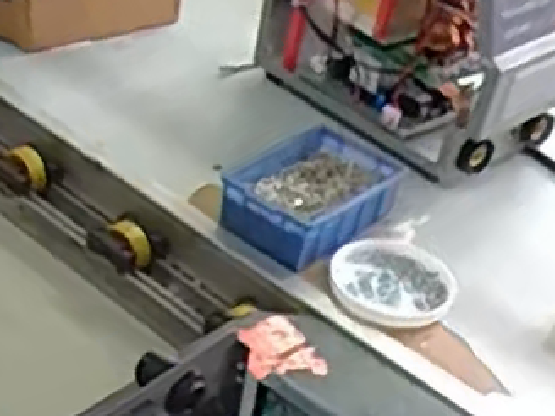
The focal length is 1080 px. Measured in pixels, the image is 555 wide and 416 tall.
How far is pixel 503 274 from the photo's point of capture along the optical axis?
94.1cm

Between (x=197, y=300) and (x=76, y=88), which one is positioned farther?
(x=76, y=88)

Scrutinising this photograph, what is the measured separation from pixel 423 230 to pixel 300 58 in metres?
0.282

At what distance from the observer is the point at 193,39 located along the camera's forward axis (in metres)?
1.243

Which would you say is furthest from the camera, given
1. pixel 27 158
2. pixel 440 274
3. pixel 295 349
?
pixel 27 158

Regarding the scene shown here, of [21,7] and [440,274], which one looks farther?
[21,7]

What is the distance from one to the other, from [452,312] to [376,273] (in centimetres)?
7.1

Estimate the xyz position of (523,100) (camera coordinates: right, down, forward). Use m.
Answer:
(0.220, -0.096, 1.004)

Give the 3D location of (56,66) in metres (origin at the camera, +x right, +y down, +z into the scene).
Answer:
(-0.245, -0.157, 1.186)

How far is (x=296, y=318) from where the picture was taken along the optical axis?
2.788ft

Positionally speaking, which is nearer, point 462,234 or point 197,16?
point 462,234

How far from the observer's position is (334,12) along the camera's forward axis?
3.649 ft

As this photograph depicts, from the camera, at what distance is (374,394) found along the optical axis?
31.11 inches

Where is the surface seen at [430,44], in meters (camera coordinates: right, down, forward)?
(0.145, -0.155, 1.056)

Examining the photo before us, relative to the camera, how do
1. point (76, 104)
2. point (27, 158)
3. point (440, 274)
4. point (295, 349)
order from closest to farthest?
point (295, 349) < point (440, 274) < point (27, 158) < point (76, 104)

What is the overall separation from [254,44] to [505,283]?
41.6 centimetres

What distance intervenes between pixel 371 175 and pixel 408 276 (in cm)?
10.5

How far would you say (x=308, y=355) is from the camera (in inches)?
31.79

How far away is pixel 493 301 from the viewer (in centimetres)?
90.8

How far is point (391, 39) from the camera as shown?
1.071 m

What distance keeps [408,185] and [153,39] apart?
0.391m

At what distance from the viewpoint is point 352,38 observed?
1.121 metres

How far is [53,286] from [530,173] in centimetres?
48.3
